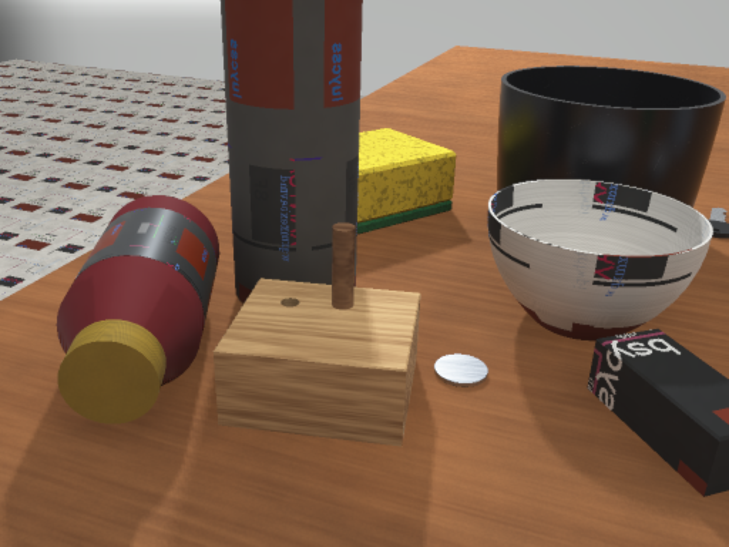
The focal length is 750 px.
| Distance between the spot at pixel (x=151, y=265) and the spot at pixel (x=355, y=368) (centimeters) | 7.8 |
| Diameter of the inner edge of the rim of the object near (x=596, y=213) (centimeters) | 8.5 |
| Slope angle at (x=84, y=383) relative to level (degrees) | 90 |
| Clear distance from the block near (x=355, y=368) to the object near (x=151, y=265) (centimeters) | 1.1 |
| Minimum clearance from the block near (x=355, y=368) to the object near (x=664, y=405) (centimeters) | 6.3 |
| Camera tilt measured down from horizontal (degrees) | 25 |
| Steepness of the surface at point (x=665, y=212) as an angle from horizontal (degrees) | 84 |
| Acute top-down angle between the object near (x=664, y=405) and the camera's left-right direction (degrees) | 71 |
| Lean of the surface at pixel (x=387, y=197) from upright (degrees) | 0 |
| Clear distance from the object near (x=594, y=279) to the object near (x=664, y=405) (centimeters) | 1.1 |
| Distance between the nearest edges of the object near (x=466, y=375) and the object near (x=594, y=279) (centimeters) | 3.2 |
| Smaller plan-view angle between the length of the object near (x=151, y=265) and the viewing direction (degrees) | 6 |
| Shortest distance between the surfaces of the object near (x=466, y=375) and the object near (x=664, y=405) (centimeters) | 3.6 |
